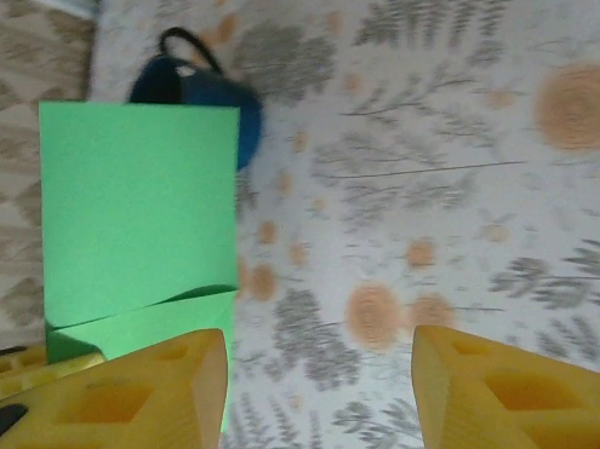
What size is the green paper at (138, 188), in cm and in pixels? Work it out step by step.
Real span ≈ 9.9 cm
Edges: (138, 105), (138, 308)
Span in the image = 308 - 105 = 203 px
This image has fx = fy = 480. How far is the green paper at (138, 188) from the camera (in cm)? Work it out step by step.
Distance from the camera = focal length × real span / span in the image = 480 × 9.9 / 203 = 23.4 cm
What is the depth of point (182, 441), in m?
0.07
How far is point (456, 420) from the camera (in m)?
0.07
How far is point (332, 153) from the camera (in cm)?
34.9
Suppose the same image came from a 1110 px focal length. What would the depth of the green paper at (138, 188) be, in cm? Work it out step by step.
Distance from the camera = focal length × real span / span in the image = 1110 × 9.9 / 203 = 54.1 cm
